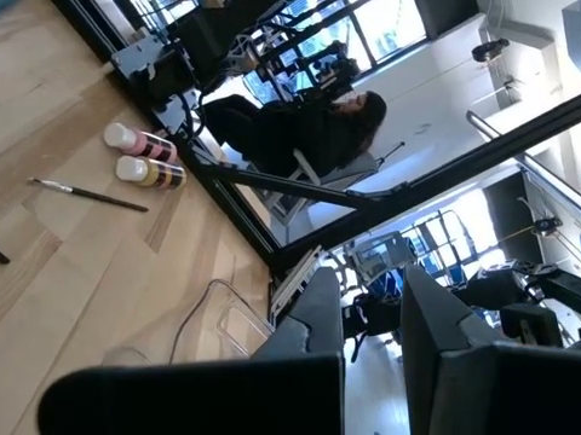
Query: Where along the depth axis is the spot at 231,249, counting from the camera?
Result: Close to 64.1 centimetres.
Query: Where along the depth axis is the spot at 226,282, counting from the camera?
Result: Close to 57.6 centimetres.
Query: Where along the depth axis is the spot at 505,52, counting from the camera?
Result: Close to 414.4 centimetres.
